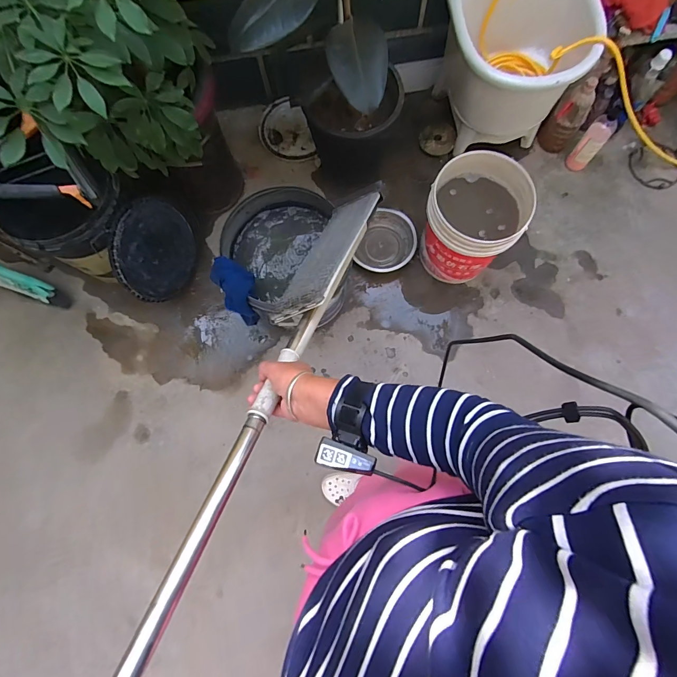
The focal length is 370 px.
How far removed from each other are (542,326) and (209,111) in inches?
53.28

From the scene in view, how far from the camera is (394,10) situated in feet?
4.431

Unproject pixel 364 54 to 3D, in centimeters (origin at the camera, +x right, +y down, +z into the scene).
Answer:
(6.8, -69.9, 92.3)

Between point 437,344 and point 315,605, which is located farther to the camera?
point 437,344

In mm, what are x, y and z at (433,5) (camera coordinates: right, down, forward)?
(346, -1201, 1342)

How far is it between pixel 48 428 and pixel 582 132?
2.359 metres

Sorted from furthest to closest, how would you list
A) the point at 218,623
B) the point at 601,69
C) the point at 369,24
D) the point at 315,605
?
the point at 601,69 → the point at 218,623 → the point at 369,24 → the point at 315,605

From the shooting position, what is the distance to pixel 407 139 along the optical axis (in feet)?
5.087

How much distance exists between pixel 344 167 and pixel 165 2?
0.965m

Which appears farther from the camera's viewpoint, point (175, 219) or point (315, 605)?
point (175, 219)

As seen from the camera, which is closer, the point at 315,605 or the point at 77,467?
the point at 315,605

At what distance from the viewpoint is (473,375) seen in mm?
1422

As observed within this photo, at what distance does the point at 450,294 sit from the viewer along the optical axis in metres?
1.416

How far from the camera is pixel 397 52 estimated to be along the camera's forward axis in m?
1.475

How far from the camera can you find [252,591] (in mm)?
1269

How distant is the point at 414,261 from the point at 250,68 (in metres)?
1.011

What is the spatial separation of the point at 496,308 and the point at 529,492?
1329 mm

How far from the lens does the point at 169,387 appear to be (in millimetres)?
1421

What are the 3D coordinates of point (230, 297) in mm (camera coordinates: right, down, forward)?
(-290, -113, 1028)

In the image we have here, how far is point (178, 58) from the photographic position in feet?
2.855

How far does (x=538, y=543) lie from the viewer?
0.598ft

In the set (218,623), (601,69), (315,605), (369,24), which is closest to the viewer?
(315,605)

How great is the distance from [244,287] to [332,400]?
2.187 feet
